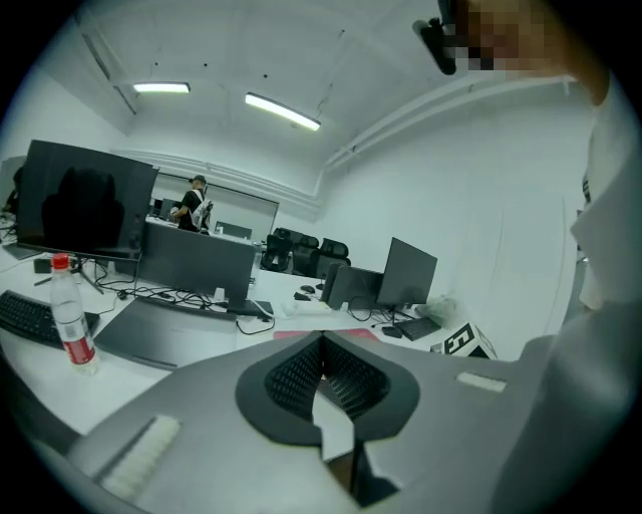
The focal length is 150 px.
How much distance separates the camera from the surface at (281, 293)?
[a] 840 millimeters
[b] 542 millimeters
a
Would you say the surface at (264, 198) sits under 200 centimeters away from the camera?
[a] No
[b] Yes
a
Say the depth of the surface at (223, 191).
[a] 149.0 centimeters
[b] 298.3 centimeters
b
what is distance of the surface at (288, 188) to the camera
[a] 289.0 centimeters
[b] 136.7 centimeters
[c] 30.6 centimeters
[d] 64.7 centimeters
a
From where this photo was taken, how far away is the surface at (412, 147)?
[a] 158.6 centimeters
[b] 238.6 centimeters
a
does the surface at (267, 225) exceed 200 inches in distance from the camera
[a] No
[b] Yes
a
